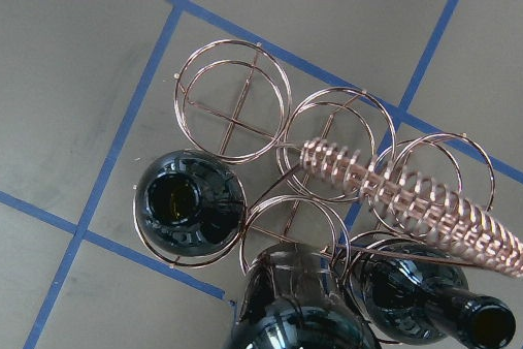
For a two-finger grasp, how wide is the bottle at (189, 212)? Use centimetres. 7.3 centimetres
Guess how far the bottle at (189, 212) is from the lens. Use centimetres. 22.2 centimetres
